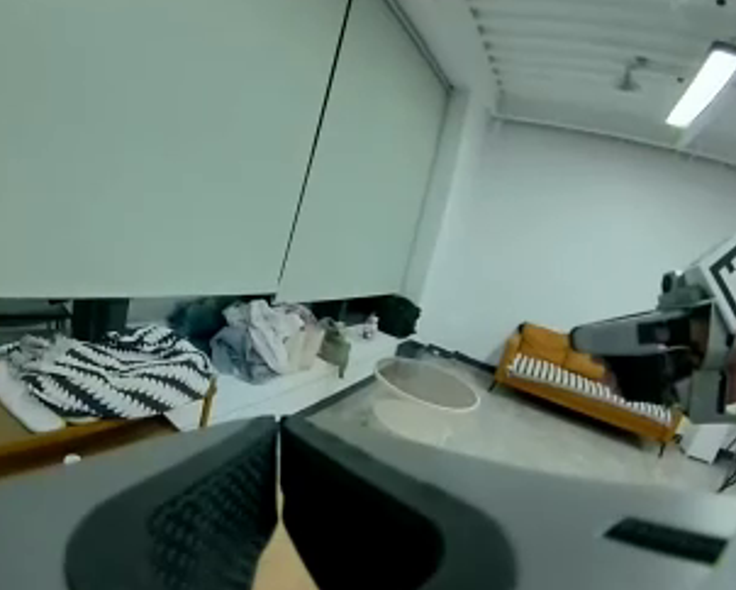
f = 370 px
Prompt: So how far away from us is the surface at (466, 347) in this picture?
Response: Around 4.27 meters.

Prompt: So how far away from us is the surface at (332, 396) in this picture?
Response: Around 2.40 meters.

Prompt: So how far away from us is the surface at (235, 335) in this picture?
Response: Around 1.68 meters.

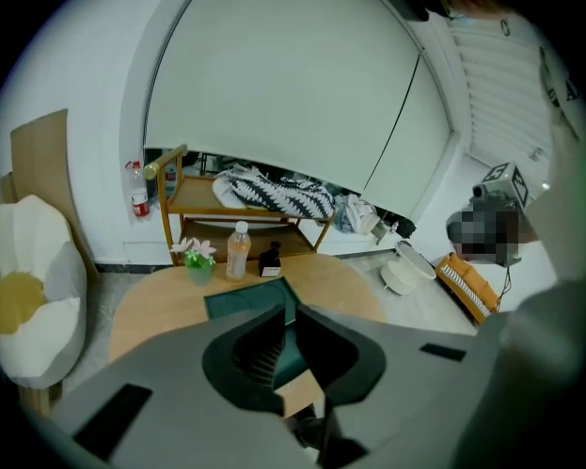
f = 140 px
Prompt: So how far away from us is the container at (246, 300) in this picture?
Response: Around 0.35 meters.

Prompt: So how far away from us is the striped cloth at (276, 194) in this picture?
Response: Around 0.45 meters.

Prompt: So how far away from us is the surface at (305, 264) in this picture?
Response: Around 0.67 meters.

